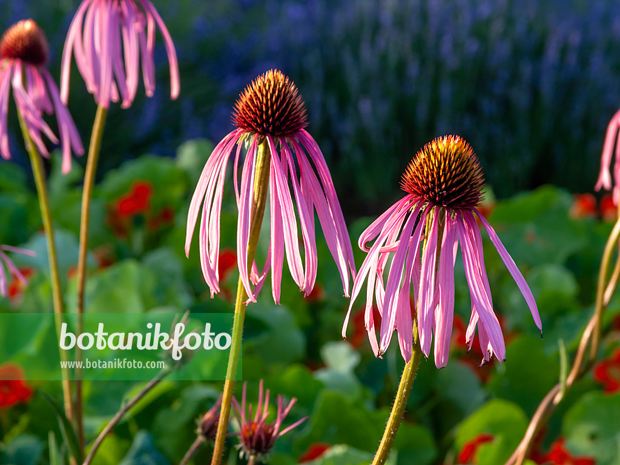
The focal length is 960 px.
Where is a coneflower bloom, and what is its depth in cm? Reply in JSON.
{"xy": [287, 159], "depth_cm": 34.4}
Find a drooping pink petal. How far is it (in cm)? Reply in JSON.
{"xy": [246, 217], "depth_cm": 32.7}
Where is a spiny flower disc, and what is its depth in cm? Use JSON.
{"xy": [445, 174], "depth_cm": 33.4}
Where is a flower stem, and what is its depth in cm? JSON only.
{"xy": [85, 249], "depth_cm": 43.7}
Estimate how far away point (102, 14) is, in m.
0.393
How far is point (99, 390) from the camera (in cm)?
59.1
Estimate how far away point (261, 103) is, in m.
0.337
